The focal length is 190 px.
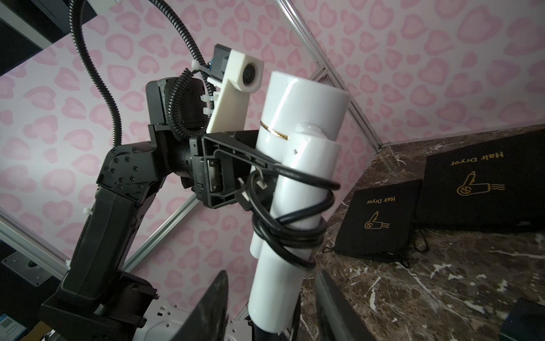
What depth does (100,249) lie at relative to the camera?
258 millimetres

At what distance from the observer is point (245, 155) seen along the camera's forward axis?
161 millimetres

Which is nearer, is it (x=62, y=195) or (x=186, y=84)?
(x=186, y=84)

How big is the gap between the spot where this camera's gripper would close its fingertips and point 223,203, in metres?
0.092

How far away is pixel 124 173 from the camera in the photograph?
239mm

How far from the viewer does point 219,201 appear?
18.0cm

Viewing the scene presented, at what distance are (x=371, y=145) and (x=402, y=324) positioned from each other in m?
0.672

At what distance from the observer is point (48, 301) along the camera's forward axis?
256 millimetres

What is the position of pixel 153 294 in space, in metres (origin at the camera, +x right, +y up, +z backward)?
(-0.207, -0.204, -0.337)

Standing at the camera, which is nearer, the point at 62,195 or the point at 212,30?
the point at 62,195

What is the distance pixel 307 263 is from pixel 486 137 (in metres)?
0.672

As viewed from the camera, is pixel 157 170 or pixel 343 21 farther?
pixel 343 21

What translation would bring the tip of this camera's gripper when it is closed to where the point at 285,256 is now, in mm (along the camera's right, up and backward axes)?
(8, 1, -23)

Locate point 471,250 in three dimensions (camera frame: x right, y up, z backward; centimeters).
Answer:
(37.5, -13.9, -35.5)

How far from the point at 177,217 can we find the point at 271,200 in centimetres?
55.5

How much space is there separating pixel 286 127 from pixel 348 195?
0.662 metres

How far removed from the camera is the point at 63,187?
1.725 ft

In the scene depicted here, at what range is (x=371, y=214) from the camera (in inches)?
22.93

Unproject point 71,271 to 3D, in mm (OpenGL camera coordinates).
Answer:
(-271, -127, -259)

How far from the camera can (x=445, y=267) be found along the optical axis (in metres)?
0.364

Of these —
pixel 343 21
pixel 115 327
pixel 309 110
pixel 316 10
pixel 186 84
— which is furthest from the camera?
pixel 316 10

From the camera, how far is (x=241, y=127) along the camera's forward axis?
8.96 inches

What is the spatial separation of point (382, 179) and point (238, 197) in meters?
0.668

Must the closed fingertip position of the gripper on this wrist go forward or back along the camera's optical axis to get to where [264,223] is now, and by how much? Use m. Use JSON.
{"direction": "forward", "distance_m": 0.021}

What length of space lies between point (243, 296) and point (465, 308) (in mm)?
602

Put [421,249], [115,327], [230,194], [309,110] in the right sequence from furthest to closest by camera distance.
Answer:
[421,249], [115,327], [230,194], [309,110]

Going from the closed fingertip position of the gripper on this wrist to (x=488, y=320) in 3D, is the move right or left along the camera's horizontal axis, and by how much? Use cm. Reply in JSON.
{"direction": "right", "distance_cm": 32.4}
